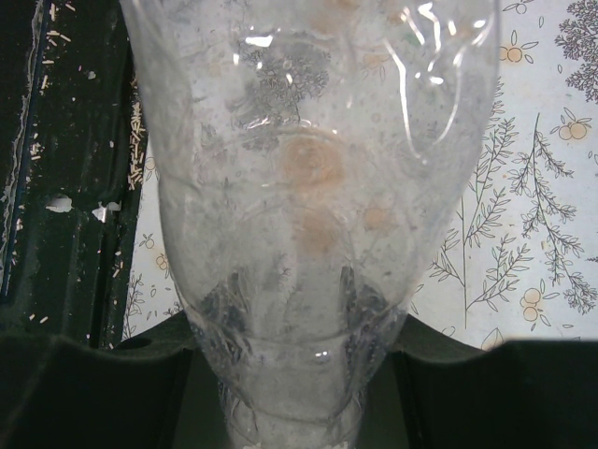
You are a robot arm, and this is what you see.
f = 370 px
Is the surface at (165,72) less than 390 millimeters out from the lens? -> Yes.
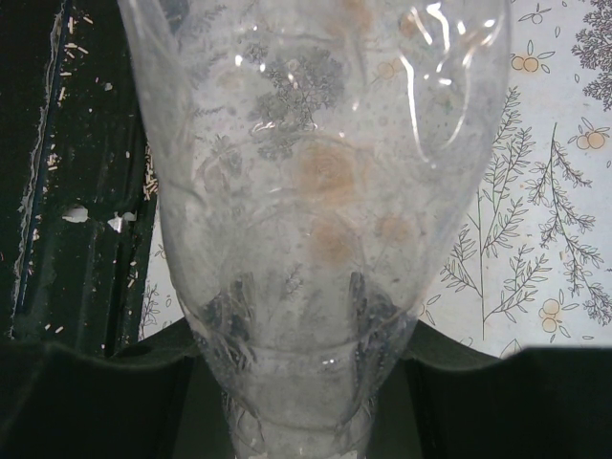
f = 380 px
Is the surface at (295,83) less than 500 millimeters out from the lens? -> Yes.
